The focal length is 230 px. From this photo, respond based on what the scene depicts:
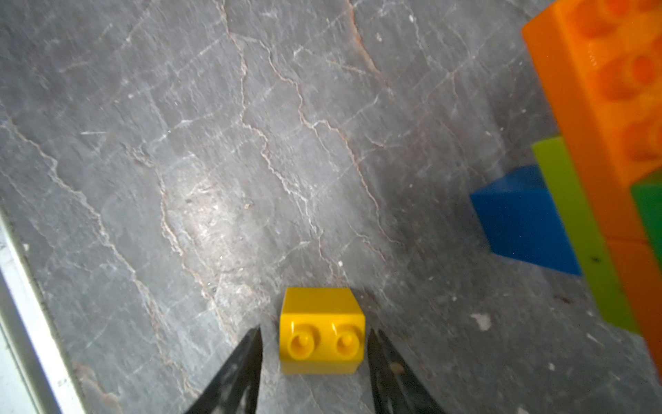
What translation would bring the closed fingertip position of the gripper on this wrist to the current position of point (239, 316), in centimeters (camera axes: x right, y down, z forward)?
(-3.9, -0.2, 1.6)

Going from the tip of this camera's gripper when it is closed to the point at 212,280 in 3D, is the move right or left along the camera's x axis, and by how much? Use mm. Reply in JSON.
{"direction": "left", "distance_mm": 51}

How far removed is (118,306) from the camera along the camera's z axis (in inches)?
4.26

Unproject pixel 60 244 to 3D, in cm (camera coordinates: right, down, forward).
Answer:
(-11.8, 1.5, 10.6)

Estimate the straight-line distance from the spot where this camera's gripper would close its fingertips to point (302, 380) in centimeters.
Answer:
3.4

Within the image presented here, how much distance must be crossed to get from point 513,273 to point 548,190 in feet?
0.191

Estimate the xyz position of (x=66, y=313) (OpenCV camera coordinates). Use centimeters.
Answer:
(-11.6, 4.5, 10.7)

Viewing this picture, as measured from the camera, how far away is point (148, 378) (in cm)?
11.0

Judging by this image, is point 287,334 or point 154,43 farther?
point 154,43

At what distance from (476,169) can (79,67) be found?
0.631 feet

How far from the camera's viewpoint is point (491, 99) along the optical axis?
0.378ft

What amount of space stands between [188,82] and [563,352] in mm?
226

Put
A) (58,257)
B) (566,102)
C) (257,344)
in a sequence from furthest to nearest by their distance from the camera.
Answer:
(58,257), (257,344), (566,102)

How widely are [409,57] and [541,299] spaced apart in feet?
0.434

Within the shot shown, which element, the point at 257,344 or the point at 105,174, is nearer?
the point at 257,344

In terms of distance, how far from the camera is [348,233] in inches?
4.45

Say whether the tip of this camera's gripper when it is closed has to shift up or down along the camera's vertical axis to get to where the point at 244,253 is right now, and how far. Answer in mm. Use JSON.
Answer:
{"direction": "up", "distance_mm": 30}

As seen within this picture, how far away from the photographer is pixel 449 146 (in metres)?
0.115

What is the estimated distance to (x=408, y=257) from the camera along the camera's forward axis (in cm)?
11.5

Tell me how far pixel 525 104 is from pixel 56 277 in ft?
0.780

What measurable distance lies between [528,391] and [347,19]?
0.197 m

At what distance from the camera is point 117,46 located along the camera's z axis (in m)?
0.106

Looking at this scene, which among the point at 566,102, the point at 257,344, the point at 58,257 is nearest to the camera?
the point at 566,102

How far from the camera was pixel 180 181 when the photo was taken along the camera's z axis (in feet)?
0.356

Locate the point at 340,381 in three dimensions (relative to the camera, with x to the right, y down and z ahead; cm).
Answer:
(1.1, 8.0, 11.4)

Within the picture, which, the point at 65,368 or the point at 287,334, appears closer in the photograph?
the point at 287,334

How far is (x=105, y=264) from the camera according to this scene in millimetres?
107
